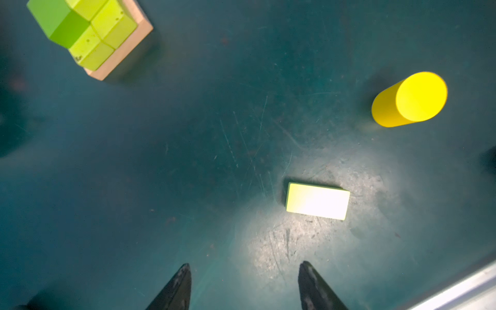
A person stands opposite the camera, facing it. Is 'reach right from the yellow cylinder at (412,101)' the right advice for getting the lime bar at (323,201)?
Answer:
yes
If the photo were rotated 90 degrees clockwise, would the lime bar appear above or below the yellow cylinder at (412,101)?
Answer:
above
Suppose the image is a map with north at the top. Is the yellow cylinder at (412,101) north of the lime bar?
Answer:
yes
